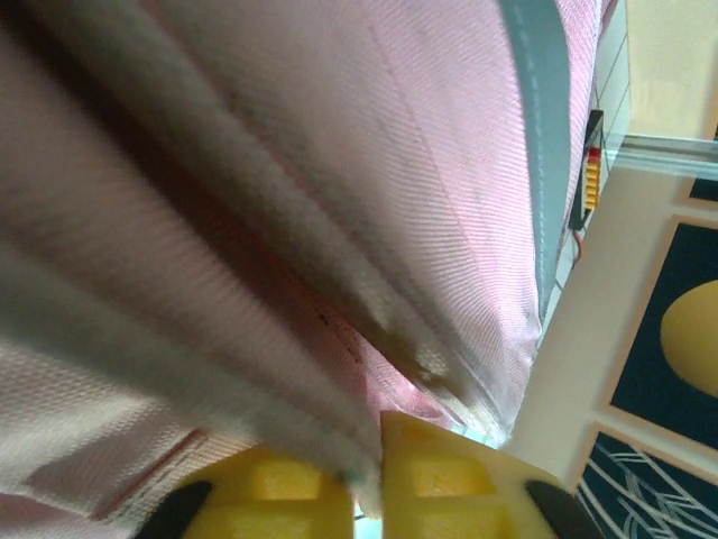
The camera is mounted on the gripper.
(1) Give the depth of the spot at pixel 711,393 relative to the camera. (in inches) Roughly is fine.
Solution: 24 inches
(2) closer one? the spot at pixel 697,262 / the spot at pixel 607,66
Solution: the spot at pixel 607,66
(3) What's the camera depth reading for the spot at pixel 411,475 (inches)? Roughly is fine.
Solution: 3 inches
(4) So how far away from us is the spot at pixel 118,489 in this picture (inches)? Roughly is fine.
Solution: 3 inches
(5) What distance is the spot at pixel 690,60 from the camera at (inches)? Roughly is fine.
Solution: 21 inches
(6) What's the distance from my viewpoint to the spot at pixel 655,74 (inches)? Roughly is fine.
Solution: 23 inches
